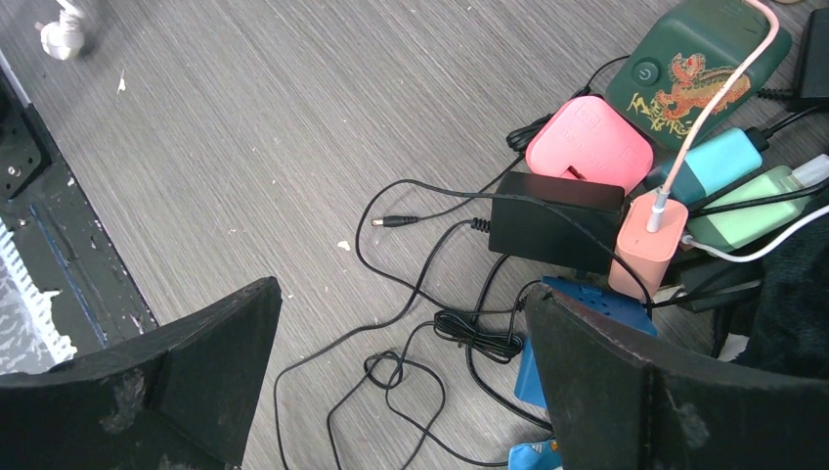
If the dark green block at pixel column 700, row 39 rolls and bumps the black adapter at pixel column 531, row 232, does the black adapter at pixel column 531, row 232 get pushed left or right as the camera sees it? Left
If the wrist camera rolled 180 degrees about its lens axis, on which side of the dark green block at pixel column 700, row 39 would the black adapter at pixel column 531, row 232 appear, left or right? Right
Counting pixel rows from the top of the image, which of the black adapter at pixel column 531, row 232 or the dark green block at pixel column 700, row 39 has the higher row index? The black adapter
